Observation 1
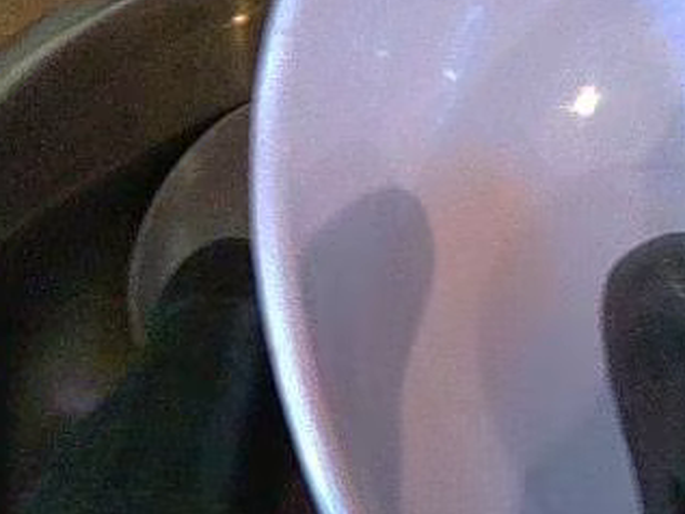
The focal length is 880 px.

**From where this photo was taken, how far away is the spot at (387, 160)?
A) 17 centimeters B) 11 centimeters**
B) 11 centimeters

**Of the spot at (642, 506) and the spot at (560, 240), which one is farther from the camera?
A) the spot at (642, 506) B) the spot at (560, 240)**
B) the spot at (560, 240)

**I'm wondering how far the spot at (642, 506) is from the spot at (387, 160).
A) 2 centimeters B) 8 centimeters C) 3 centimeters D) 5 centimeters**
D) 5 centimeters

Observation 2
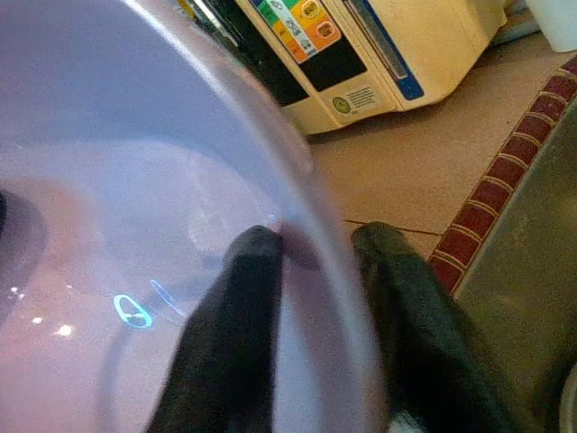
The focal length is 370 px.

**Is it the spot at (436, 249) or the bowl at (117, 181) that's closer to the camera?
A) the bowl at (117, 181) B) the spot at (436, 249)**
A) the bowl at (117, 181)

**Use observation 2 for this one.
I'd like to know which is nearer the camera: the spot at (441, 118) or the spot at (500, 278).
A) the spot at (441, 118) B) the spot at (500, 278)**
B) the spot at (500, 278)

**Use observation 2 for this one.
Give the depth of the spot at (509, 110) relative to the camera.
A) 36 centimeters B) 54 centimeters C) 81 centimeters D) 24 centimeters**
D) 24 centimeters

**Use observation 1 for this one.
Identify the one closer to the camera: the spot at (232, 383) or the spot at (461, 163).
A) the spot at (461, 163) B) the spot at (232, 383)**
B) the spot at (232, 383)

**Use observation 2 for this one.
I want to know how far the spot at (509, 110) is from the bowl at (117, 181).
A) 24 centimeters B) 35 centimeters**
A) 24 centimeters

